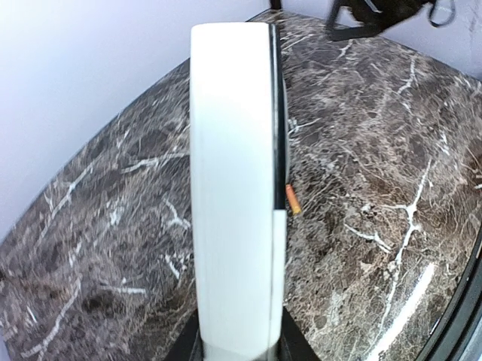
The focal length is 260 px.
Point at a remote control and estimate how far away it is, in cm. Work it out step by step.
Pixel: (230, 188)
Endpoints: (190, 191), (285, 191)
Apparent span = 285 - 190 = 95 px
True span ≈ 2.4 cm
Distance = focal length · true span / apparent span = 260 · 2.4 / 95 = 6.6 cm
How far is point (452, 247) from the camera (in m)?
0.248
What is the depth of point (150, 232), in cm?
36.8
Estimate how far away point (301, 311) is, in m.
0.266
